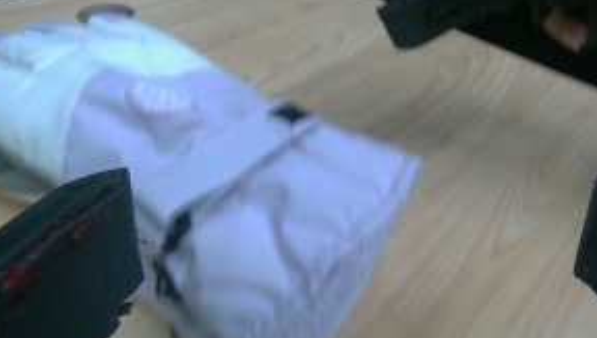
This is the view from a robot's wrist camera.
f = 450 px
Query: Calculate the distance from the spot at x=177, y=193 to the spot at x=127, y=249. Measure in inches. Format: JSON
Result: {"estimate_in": 3.2}
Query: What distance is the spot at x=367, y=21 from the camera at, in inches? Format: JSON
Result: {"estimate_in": 17.8}
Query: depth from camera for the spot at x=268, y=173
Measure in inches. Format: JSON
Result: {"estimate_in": 7.1}
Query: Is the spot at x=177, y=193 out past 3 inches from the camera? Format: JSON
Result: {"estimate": true}
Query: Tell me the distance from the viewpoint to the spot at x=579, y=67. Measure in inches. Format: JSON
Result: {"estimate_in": 16.2}
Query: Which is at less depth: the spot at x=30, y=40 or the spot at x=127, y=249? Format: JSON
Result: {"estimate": "spot at x=127, y=249"}
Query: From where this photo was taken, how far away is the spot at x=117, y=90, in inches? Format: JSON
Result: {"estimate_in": 7.8}
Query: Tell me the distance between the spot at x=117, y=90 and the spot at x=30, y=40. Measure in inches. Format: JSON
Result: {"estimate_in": 2.9}
